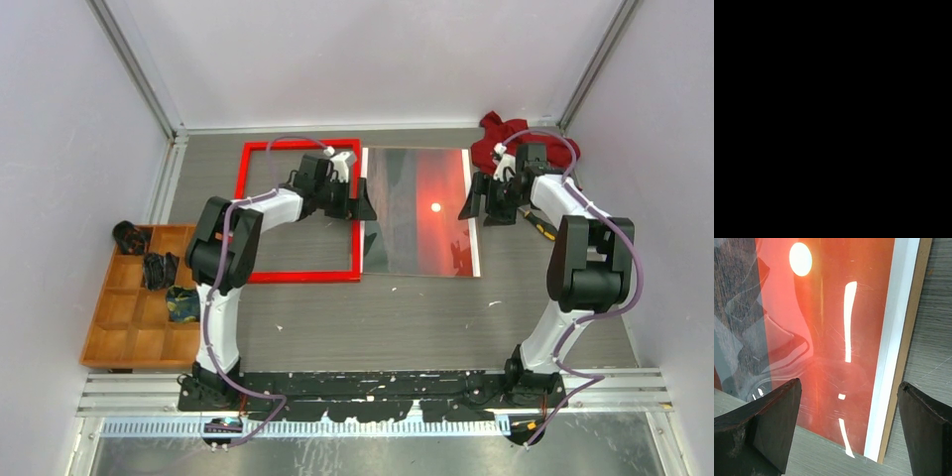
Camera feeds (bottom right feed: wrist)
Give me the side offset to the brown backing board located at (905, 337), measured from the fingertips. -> Right by 4.6cm.
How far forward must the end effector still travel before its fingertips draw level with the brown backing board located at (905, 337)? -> Roughly 4.3cm.
